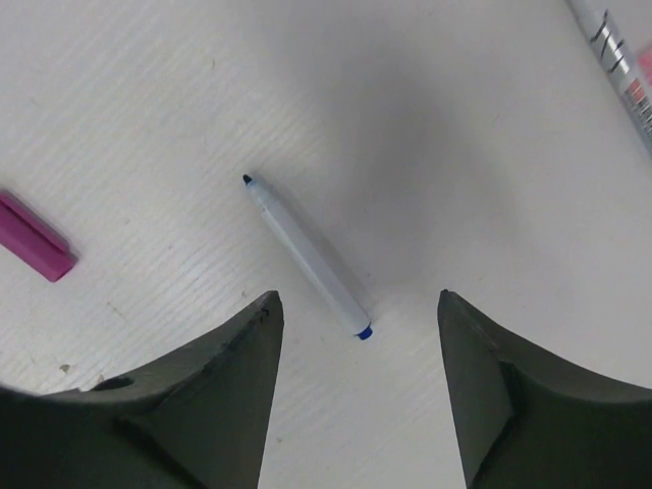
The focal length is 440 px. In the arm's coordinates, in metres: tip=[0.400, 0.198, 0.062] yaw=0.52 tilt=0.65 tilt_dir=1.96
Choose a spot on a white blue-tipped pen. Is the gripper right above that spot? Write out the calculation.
White blue-tipped pen: pixel (308, 256)
Spot straight below the gripper: (352, 265)
Gap right in the image: about -0.018 m
Gap up in the image: about 0.006 m
Image right, in the arm's axes = (cos(yaw), sin(yaw)) = (cos(0.52), sin(0.52)) = (0.868, 0.497)
Image up, in the arm's axes = (-sin(yaw), cos(yaw)) = (-0.497, 0.868)
Move = gap right * image right + gap up * image up = -0.018 * (0.868, 0.497) + 0.006 * (-0.497, 0.868) = (-0.019, -0.004) m
Target = tip + move = (0.400, 0.198) + (-0.019, -0.004) = (0.381, 0.194) m
Distance to move = sqrt((-0.019)^2 + (-0.004)^2) = 0.019 m
Lined up (within 0.02 m)? 0.019 < 0.02, so yes
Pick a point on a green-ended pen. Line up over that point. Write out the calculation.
Green-ended pen: pixel (641, 102)
Spot straight below the gripper: (352, 265)
Gap right in the image: about 0.120 m
Gap up in the image: about 0.068 m
Image right, in the arm's axes = (cos(yaw), sin(yaw)) = (cos(0.52), sin(0.52)) = (0.868, 0.497)
Image up, in the arm's axes = (-sin(yaw), cos(yaw)) = (-0.497, 0.868)
Move = gap right * image right + gap up * image up = 0.120 * (0.868, 0.497) + 0.068 * (-0.497, 0.868) = (0.070, 0.119) m
Target = tip + move = (0.400, 0.198) + (0.070, 0.119) = (0.470, 0.317) m
Distance to move = sqrt(0.070^2 + 0.119^2) = 0.138 m
Lined up before moving (within 0.02 m)? 0.138 >= 0.02, so no
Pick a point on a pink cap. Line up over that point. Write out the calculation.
Pink cap: pixel (18, 236)
Spot straight below the gripper: (352, 265)
Gap right in the image: about -0.129 m
Gap up in the image: about 0.018 m
Image right, in the arm's axes = (cos(yaw), sin(yaw)) = (cos(0.52), sin(0.52)) = (0.868, 0.497)
Image up, in the arm's axes = (-sin(yaw), cos(yaw)) = (-0.497, 0.868)
Move = gap right * image right + gap up * image up = -0.129 * (0.868, 0.497) + 0.018 * (-0.497, 0.868) = (-0.121, -0.048) m
Target = tip + move = (0.400, 0.198) + (-0.121, -0.048) = (0.279, 0.150) m
Distance to move = sqrt((-0.121)^2 + (-0.048)^2) = 0.130 m
Lined up before moving (within 0.02 m)? 0.130 >= 0.02, so no
